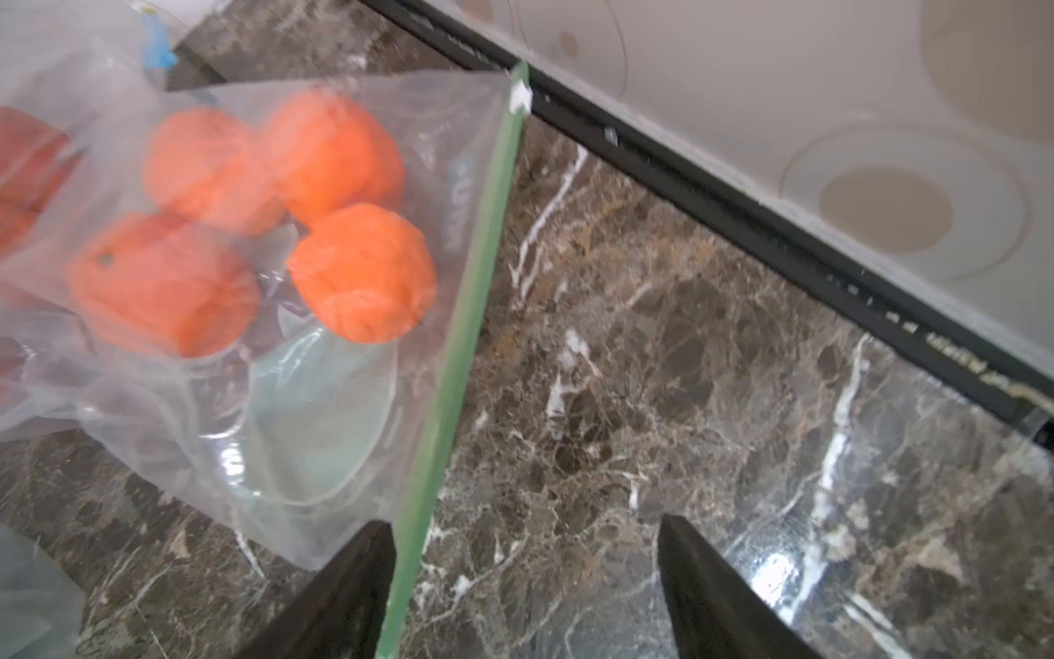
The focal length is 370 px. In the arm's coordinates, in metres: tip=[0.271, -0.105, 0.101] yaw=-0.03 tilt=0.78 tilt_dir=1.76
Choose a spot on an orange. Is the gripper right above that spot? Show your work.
Orange: pixel (360, 266)
Where the gripper would land: (567, 495)
Error right in the picture ~ -0.089 m
Error up in the picture ~ 0.097 m
Picture right, in the arm's axes = (cos(yaw), sin(yaw)) = (cos(-0.03), sin(-0.03)) = (1.000, -0.030)
Picture up, in the arm's axes = (-sin(yaw), cos(yaw)) = (0.030, 1.000)
Move = error right * picture right + error up * picture up = -0.089 * (1.000, -0.030) + 0.097 * (0.030, 1.000) = (-0.086, 0.100) m
Target = tip + move = (0.271, -0.105) + (-0.086, 0.100) = (0.185, -0.005) m
Distance to move = sqrt((-0.086)**2 + 0.100**2) = 0.132 m
Lined up (within 0.02 m)? 0.132 >= 0.02, so no
